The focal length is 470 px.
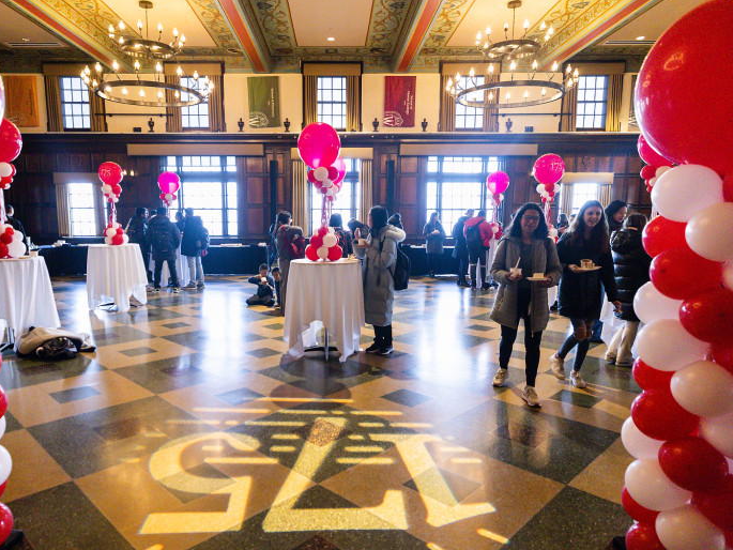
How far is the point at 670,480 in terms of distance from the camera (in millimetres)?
1668

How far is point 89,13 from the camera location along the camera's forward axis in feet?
26.5

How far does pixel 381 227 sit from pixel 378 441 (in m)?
2.10

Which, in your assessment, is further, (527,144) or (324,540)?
(527,144)

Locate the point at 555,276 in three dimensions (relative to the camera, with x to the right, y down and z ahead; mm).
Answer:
(1272, 16, 3256)

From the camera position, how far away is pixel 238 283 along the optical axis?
9.55 metres

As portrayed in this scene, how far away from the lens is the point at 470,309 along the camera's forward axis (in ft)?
22.4

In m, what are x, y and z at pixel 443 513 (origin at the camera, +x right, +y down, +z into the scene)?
(0.33, 1.06, 2.08)

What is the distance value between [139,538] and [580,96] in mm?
12995

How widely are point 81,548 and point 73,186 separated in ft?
38.2

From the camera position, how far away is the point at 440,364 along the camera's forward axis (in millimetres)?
4224

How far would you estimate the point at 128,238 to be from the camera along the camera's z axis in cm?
758

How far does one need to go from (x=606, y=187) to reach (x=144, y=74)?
11.3m

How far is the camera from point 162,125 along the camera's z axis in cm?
1121

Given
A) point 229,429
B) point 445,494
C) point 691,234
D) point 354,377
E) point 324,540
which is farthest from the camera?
point 354,377

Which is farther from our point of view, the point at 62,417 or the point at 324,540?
the point at 62,417

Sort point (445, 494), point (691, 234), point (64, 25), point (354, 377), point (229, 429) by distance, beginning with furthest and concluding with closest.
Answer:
1. point (64, 25)
2. point (354, 377)
3. point (229, 429)
4. point (445, 494)
5. point (691, 234)

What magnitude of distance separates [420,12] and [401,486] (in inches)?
309

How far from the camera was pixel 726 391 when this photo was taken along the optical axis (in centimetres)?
153

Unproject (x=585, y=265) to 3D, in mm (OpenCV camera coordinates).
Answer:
(1496, -57, 3318)

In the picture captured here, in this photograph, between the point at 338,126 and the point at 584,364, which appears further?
the point at 338,126

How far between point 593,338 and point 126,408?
4559mm

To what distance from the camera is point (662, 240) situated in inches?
68.5
